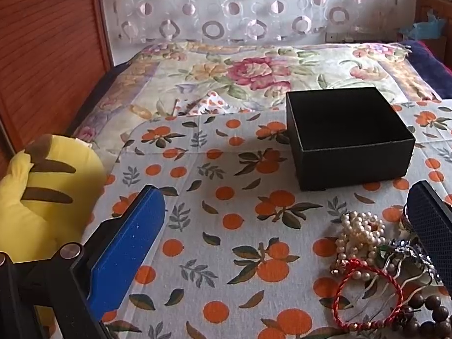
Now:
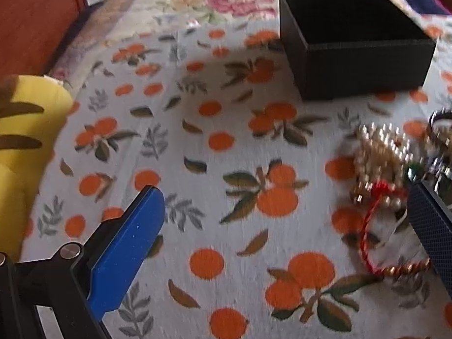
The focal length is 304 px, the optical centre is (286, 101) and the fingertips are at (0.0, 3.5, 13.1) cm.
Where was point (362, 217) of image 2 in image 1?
[337, 285]
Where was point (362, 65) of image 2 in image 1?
[350, 163]
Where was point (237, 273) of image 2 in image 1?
[238, 320]
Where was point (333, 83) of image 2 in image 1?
[325, 177]
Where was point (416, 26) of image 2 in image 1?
[402, 123]
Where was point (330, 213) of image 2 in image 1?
[313, 281]
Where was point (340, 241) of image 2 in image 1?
[318, 302]
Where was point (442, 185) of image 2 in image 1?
[407, 261]
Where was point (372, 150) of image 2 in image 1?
[351, 234]
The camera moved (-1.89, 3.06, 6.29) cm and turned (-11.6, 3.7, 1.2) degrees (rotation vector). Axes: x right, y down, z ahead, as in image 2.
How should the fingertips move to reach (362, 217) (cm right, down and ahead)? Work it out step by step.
In image 1: (337, 285)
Lens distortion: too large to triangulate
Depth by eye ≈ 18.7 cm
Right of the camera ≈ 5.0 cm
Down from the camera ≈ 7.7 cm
Offset = (right, down, depth) − fingertips = (5.0, 7.7, 18.7) − (0.0, 3.5, 13.1) = (5.0, 4.2, 5.6) cm
Is that point where the fingertips would close? no
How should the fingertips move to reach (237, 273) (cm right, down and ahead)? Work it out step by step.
In image 1: (238, 320)
Lens distortion: too large to triangulate
Depth by eye ≈ 15.7 cm
Right of the camera ≈ -2.9 cm
Down from the camera ≈ 10.2 cm
Offset = (right, down, depth) − fingertips = (-2.9, 10.2, 15.7) − (0.0, 3.5, 13.1) = (-2.9, 6.7, 2.6) cm
Is that point where the fingertips would close? no
